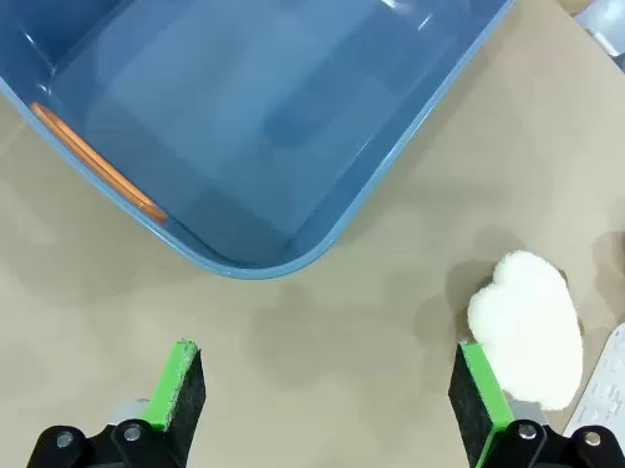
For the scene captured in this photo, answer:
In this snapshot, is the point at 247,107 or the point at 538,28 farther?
the point at 538,28

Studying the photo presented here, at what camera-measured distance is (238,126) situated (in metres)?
0.26

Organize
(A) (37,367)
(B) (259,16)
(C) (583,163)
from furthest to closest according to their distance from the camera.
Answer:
1. (C) (583,163)
2. (B) (259,16)
3. (A) (37,367)

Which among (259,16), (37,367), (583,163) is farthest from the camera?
(583,163)

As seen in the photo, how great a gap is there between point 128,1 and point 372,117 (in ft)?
0.60

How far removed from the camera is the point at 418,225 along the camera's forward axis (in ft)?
0.91

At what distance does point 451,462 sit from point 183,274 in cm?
20.9

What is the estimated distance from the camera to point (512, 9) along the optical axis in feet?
1.03

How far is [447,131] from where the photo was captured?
28.7cm

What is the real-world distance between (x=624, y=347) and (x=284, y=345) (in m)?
0.25

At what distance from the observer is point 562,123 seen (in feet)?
1.00

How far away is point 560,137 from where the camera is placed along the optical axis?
304 mm

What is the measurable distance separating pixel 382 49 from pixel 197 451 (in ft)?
0.92

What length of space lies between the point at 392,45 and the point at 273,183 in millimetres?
127

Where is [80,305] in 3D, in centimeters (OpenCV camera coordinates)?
(-13.6, 4.2, 23.8)

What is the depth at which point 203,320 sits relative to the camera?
249mm

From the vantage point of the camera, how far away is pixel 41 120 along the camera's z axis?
6.42 inches

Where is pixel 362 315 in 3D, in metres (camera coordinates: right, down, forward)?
(0.030, 0.048, 0.264)

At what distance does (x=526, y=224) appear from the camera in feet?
0.95

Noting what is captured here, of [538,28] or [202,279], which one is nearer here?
[202,279]

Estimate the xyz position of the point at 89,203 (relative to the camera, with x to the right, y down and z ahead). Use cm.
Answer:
(-13.3, -1.8, 24.6)

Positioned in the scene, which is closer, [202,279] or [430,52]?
[202,279]

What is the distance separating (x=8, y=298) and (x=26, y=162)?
3.34 inches
